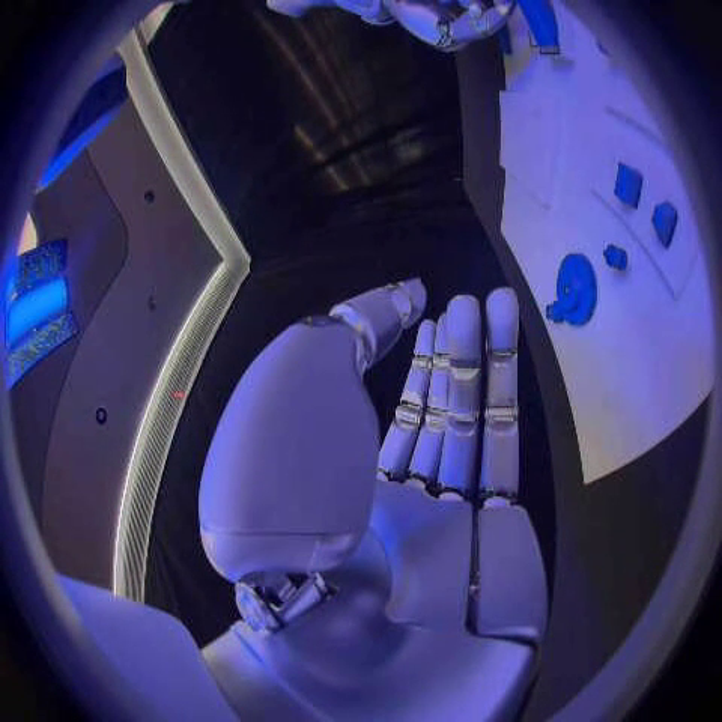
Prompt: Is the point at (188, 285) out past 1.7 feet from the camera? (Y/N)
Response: Y

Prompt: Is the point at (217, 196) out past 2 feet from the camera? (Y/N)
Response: Y

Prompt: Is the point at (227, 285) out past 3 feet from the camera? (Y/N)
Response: Y

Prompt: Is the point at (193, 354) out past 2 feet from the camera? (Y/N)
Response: Y

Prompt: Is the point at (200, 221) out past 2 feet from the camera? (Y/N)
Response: Y

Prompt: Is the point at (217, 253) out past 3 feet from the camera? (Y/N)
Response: Y

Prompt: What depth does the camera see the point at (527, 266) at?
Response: About 0.8 feet

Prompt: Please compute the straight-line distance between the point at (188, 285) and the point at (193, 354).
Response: About 1.4 feet

